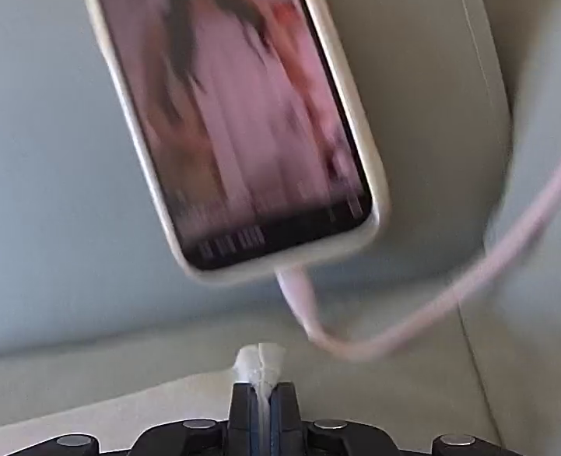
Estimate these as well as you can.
1. Camera-to-phone at 226,50 range? (Unit: centimetres)
18.8 centimetres
2. How far does pixel 471,85 sit from the phone at 226,50? (Unit: centimetres)
8.4 centimetres
3. Compute the depth of pixel 223,33 in camera coordinates. (Unit: centimetres)
18.7 centimetres
4. What's the distance from my viewpoint to pixel 22,175? (Unit: centimetres)
22.8 centimetres
5. Could you tell me how far apart pixel 127,101 and pixel 22,175 really are? (Unit: centimetres)
6.4 centimetres
6. Along the viewing direction, how far away is pixel 199,378? (Unit: centimetres)
17.5 centimetres
7. how far away is pixel 349,136 from pixel 199,378
(Unit: centimetres)
9.0 centimetres
8. Guess how far pixel 349,136 is from the lens. (Unit: centimetres)
18.5 centimetres
